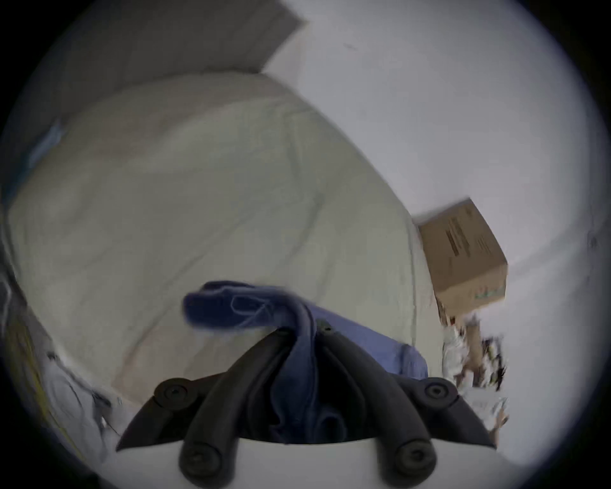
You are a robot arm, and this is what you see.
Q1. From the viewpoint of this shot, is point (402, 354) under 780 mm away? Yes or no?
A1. Yes.

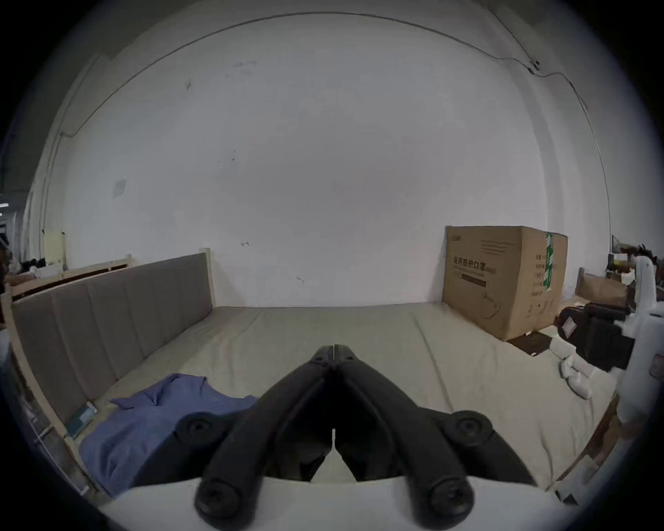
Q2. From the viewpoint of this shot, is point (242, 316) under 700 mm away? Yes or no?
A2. No.

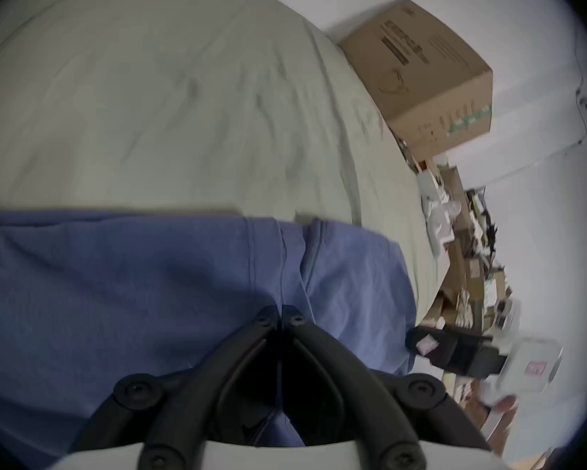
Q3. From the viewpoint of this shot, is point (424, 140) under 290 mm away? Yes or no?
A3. No.

